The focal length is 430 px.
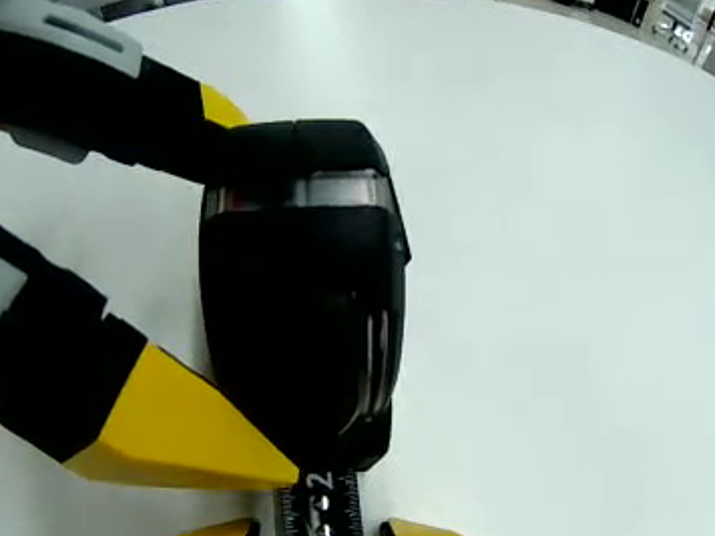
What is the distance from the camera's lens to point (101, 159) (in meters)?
0.221

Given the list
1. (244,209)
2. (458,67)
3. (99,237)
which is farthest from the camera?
(458,67)

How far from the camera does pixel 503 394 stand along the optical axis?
0.149m

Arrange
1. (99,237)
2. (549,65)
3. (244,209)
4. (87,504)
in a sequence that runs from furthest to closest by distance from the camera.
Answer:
(549,65)
(99,237)
(87,504)
(244,209)

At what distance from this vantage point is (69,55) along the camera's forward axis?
0.084 m

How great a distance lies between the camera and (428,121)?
0.833 ft

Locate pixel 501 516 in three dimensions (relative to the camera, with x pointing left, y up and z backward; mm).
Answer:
(-51, -82, -120)

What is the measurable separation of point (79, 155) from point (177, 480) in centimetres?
10.5

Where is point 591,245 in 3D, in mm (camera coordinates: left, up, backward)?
(-123, 15, -201)

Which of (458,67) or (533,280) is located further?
(458,67)

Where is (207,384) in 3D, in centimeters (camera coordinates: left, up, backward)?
(2.7, -2.1, -7.1)

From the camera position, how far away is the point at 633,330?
0.563 feet

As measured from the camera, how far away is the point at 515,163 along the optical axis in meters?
0.236

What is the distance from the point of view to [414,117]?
255 mm

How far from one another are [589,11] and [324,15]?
4507 mm

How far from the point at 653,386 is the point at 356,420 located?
151 millimetres

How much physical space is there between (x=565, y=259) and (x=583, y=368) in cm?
5.8

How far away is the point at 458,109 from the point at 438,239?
0.124 meters

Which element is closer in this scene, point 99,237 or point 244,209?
point 244,209

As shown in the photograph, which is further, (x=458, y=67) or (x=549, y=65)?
(x=549, y=65)

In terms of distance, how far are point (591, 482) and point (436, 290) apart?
101 millimetres

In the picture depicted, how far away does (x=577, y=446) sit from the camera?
0.137m

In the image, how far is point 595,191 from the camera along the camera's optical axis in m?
0.231
